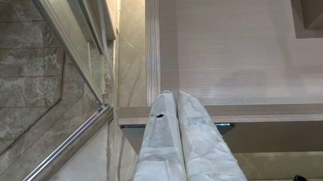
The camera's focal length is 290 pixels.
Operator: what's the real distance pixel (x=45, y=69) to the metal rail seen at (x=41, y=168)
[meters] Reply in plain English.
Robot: The distance from pixel (x=45, y=69) to the metal rail seen at (x=41, y=168) is 0.250 m.
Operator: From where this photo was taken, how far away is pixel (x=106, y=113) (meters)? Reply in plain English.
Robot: From where the picture was taken, pixel (x=106, y=113) is about 0.676 m away.
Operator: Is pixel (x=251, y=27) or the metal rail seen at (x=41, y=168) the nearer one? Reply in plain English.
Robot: Of the metal rail seen at (x=41, y=168) and pixel (x=251, y=27), the one nearer the lens is pixel (x=251, y=27).
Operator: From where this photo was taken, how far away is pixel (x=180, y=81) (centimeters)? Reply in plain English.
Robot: The camera sees pixel (x=180, y=81) at a depth of 46.8 cm.
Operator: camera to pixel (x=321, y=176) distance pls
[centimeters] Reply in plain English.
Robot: Seen from the camera, pixel (x=321, y=176) lies at a depth of 66.5 cm.
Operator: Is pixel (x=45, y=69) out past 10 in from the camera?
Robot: Yep
